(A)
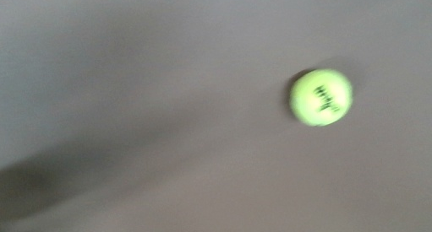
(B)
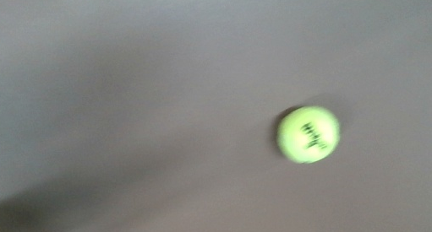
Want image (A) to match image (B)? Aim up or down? up
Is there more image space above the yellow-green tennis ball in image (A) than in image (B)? no
